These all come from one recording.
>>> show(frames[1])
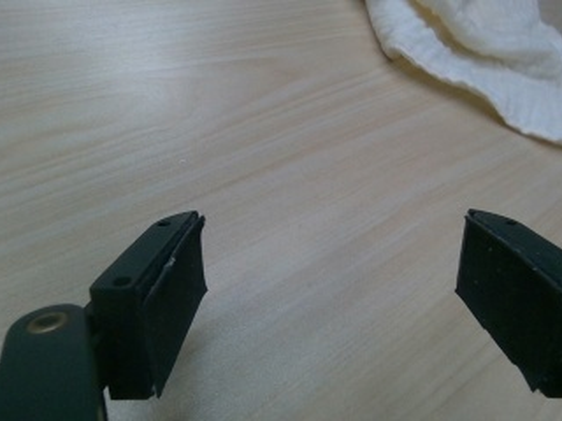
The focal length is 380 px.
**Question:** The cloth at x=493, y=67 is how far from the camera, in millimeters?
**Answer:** 252 millimetres.

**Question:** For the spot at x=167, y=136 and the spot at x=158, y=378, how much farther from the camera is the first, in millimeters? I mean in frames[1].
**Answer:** 92 millimetres.

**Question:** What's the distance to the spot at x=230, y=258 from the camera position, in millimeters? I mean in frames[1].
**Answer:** 136 millimetres.

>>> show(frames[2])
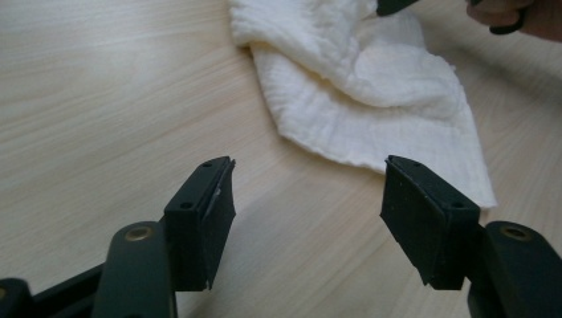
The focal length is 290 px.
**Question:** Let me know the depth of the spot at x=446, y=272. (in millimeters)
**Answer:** 72 millimetres.

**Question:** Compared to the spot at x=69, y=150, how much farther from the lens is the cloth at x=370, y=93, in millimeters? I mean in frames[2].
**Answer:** 53 millimetres.

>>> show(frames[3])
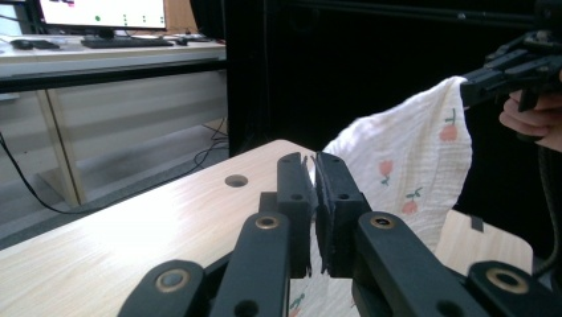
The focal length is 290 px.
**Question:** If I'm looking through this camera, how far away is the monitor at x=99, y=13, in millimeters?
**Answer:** 1426 millimetres.

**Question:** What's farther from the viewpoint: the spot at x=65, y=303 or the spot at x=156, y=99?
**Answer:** The spot at x=156, y=99.

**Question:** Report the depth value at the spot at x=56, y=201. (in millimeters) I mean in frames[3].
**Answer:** 1410 millimetres.

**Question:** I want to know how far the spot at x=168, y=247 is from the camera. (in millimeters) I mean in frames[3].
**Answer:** 435 millimetres.

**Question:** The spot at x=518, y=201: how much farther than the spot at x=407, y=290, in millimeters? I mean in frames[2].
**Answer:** 50 millimetres.

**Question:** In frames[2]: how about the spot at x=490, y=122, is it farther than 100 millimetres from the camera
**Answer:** Yes.

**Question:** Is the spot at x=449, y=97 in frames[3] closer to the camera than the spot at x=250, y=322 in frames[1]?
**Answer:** No.

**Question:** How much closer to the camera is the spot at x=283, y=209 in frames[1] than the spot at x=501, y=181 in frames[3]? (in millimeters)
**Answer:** 866 millimetres.

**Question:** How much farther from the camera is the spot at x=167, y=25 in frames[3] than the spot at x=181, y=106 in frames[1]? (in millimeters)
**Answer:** 1586 millimetres.

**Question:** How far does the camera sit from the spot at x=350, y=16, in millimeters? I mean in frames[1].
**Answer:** 257 millimetres.

